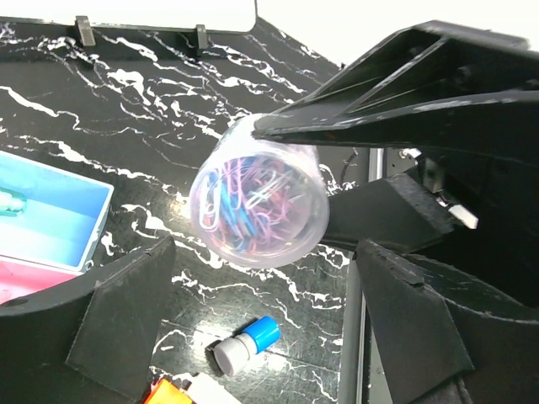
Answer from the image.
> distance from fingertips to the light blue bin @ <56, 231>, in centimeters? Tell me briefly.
Close to 24.5cm.
